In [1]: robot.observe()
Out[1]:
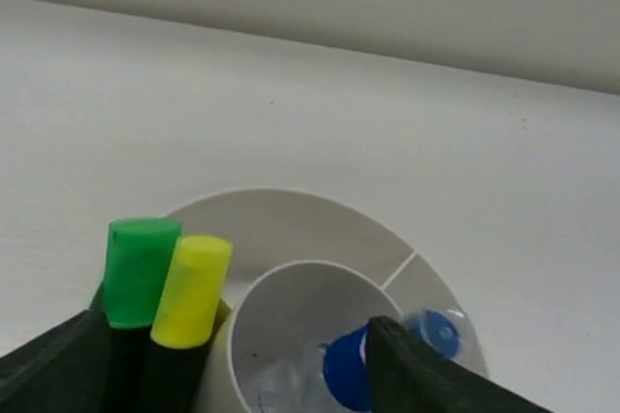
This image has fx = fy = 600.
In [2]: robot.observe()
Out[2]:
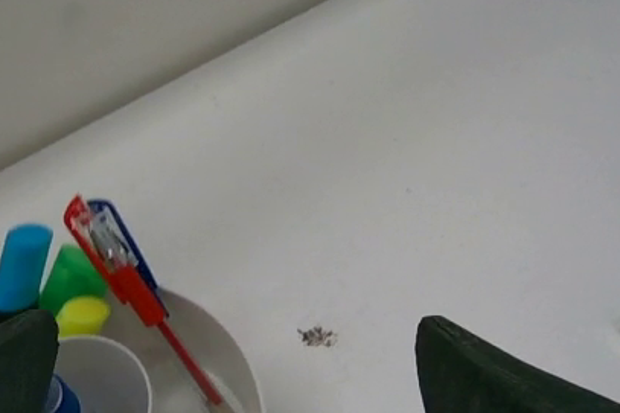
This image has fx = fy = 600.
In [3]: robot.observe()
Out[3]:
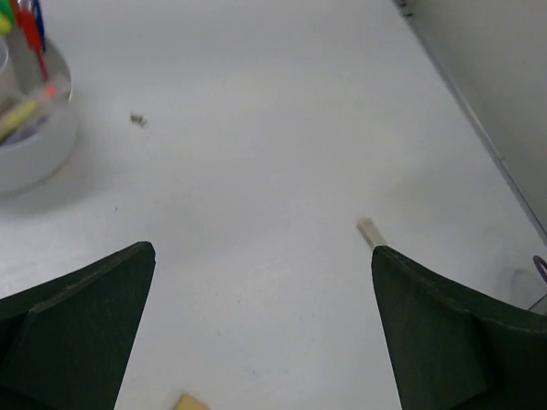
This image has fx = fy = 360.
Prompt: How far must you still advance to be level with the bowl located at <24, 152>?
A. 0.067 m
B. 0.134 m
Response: B. 0.134 m

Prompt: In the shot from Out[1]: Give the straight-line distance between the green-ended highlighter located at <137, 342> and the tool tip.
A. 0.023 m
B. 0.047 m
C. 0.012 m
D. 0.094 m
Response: B. 0.047 m

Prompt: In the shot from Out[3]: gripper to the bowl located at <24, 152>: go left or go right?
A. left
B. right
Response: A. left

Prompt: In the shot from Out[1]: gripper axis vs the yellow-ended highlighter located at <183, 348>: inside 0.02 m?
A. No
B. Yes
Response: A. No

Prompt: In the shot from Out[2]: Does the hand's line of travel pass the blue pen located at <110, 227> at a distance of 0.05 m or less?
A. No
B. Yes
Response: A. No

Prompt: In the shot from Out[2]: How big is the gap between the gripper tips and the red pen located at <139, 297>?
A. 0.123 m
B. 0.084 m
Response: A. 0.123 m

